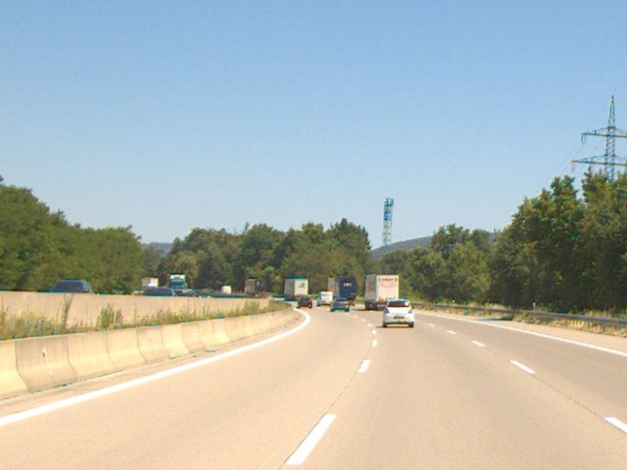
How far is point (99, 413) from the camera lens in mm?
19589

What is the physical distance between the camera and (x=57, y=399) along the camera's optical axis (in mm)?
22629

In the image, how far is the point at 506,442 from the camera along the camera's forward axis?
1541cm

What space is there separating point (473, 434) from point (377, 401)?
5311 millimetres

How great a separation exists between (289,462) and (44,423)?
552cm

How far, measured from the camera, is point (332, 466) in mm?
13277

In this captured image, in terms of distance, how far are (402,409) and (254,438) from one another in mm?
4331

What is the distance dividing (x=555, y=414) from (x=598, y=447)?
14.2 feet

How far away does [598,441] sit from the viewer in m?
15.5

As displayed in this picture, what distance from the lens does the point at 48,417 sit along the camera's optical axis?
19178 mm

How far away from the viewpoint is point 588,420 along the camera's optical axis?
1814 cm

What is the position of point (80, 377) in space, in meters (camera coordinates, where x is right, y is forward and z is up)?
(-4.31, 27.32, -2.54)

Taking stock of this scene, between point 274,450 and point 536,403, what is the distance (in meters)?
7.51

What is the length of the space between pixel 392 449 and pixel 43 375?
11.5 m

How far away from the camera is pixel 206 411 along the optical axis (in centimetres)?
1978

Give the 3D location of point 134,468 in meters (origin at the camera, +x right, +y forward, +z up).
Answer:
(-1.62, 13.26, -2.03)

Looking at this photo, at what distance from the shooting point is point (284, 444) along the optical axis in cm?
1531

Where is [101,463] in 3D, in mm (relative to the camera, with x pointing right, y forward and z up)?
(-1982, 13789, -2057)
